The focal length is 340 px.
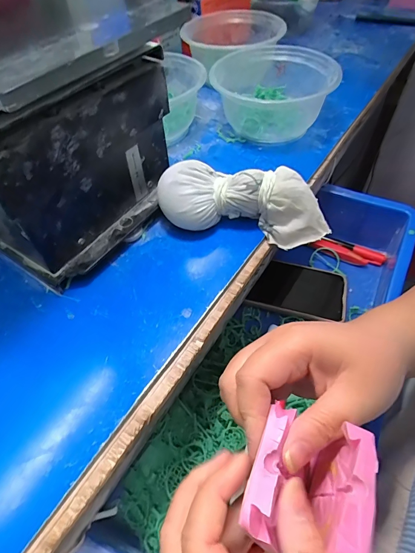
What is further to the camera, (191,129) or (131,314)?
(191,129)

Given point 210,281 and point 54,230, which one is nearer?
point 54,230

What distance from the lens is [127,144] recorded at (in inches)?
10.51

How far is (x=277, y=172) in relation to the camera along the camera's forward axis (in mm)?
278

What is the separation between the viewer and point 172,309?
10.22 inches

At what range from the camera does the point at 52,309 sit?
0.264m

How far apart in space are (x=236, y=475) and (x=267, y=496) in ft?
0.054

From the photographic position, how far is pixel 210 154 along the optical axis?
38.1 cm

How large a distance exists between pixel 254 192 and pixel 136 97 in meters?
0.115

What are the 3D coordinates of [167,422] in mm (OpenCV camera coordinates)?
(-37, 135, 313)

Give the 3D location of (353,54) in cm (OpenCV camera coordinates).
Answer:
(22.1, -33.6, 51.4)

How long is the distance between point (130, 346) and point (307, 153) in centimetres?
27.8

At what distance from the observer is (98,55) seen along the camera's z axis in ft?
0.602

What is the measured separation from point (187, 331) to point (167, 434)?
121mm

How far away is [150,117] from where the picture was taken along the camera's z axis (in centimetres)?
27.6

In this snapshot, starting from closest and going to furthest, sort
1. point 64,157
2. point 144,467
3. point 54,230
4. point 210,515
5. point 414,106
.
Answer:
point 210,515 → point 64,157 → point 54,230 → point 144,467 → point 414,106

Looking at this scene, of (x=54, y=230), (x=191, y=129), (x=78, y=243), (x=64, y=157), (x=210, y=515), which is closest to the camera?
(x=210, y=515)

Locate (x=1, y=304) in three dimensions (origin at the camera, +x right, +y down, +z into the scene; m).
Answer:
(-0.164, 0.022, 0.269)

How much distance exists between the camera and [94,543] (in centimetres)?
22.4

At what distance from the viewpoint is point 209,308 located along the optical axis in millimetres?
260

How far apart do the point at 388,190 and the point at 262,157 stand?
834 mm

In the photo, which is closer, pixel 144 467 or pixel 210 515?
pixel 210 515

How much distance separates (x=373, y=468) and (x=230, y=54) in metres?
0.426
